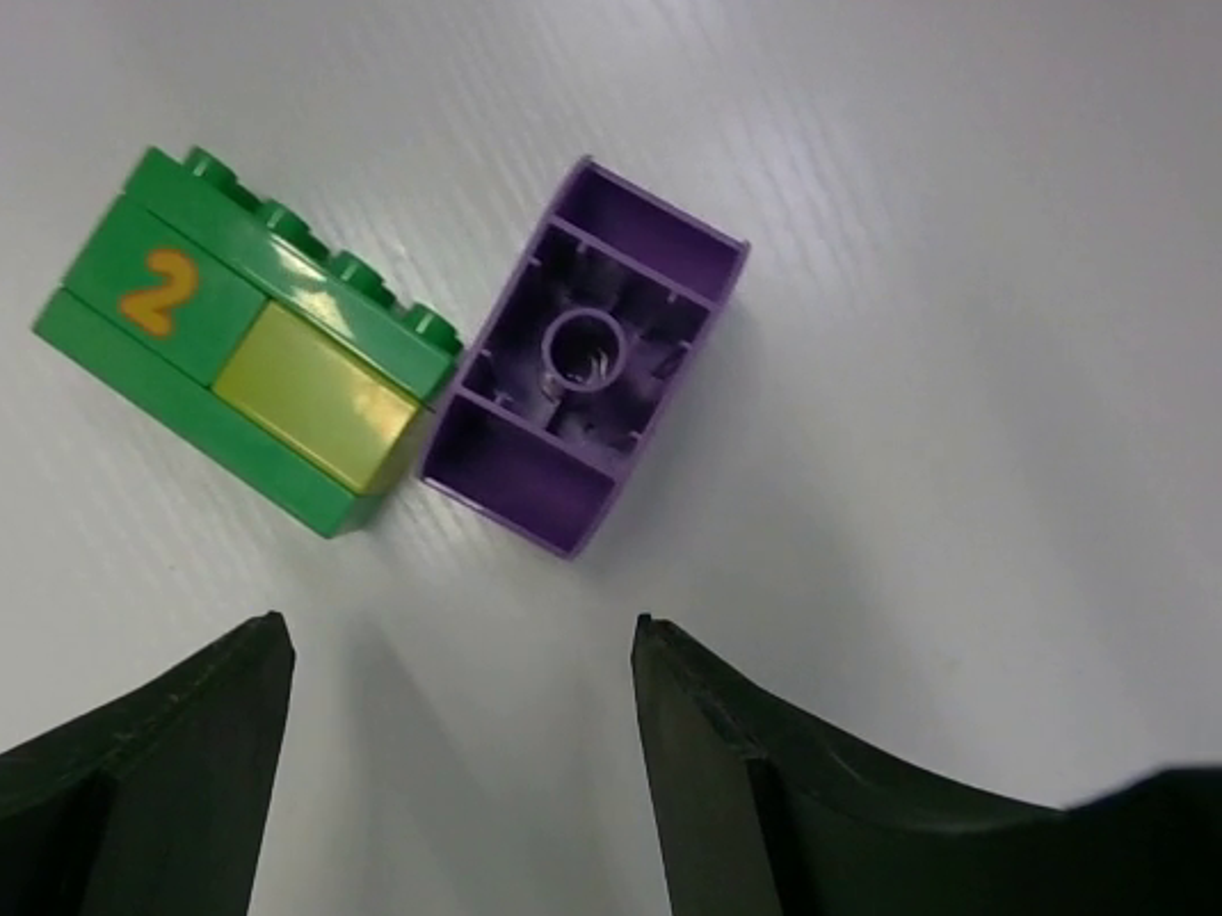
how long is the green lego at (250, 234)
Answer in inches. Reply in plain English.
Probably 2.5 inches.
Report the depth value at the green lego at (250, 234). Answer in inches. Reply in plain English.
Somewhere near 6.0 inches.
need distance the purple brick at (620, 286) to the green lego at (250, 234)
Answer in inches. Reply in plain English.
Best guess: 2.5 inches.
